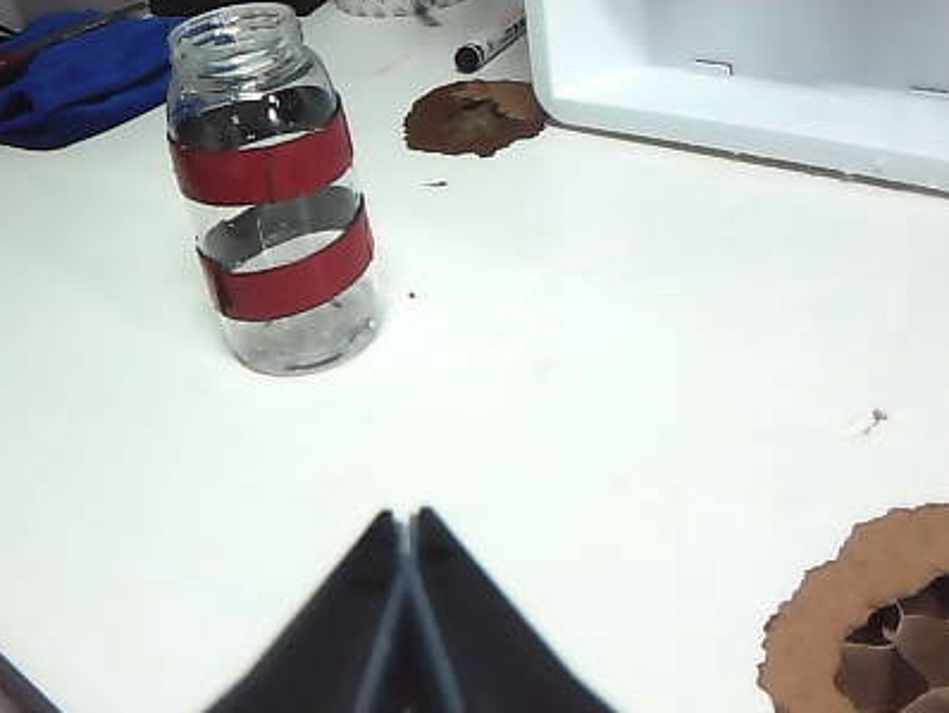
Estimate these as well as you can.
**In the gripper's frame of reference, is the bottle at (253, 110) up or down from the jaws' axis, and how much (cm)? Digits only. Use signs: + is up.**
-7

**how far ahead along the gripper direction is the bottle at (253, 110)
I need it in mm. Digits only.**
266

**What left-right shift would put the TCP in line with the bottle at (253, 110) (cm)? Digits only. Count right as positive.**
-4

